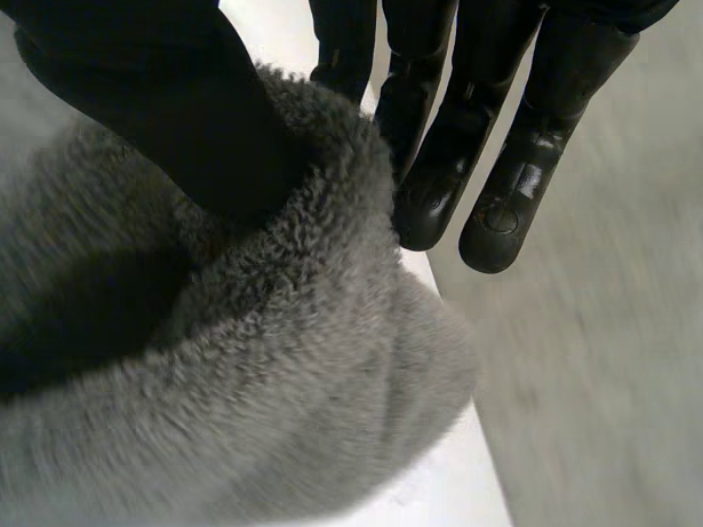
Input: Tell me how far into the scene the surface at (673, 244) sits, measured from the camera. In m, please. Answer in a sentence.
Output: Seen from the camera, the surface at (673, 244) lies at a depth of 0.546 m.
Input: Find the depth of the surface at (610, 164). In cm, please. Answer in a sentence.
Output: The estimated depth of the surface at (610, 164) from the camera is 59.8 cm.
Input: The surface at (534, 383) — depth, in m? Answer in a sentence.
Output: From the lens, the surface at (534, 383) is about 0.597 m away.
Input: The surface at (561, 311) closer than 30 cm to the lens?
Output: nope
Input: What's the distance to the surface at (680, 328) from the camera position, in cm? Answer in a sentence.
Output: The surface at (680, 328) has a depth from the camera of 52.7 cm.
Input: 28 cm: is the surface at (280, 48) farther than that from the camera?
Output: yep
